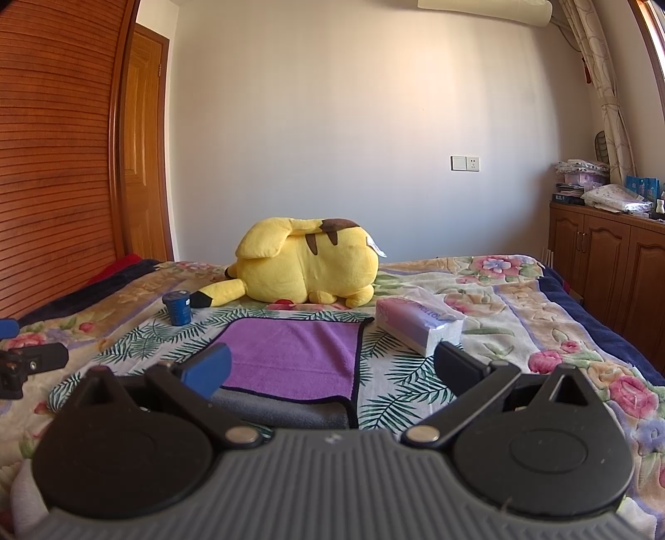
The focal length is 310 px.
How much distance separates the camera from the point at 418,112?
1.56 meters

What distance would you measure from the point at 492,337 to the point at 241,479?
2.064 ft

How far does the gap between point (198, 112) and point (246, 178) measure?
2.035 feet

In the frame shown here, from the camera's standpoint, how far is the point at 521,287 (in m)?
0.81

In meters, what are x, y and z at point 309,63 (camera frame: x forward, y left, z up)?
(1.564, 0.153, 1.278)

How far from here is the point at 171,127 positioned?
1791 mm

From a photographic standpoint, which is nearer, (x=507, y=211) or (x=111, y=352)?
(x=111, y=352)

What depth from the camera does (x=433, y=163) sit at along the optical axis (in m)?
1.63

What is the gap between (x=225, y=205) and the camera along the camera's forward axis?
189.1cm

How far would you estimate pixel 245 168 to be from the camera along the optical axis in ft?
5.92

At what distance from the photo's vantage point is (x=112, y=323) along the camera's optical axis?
62.0 cm

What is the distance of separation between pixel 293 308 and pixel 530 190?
63.92 inches

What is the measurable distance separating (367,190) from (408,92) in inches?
25.81

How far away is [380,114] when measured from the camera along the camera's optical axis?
1599mm

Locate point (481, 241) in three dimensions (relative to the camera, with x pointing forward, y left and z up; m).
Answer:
(1.699, -0.881, 0.185)

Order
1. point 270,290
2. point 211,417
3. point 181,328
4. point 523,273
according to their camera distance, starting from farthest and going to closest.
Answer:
point 523,273 > point 270,290 > point 181,328 > point 211,417

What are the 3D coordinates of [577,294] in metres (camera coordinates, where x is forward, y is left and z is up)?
(1.265, -1.303, -0.116)

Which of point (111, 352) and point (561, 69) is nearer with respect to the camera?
point (111, 352)

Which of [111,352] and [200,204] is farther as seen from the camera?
[200,204]

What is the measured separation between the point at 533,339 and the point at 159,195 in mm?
2151

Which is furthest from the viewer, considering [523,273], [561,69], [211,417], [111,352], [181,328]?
[561,69]

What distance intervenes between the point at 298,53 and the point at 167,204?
1.33m

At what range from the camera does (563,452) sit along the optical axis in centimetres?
4.0
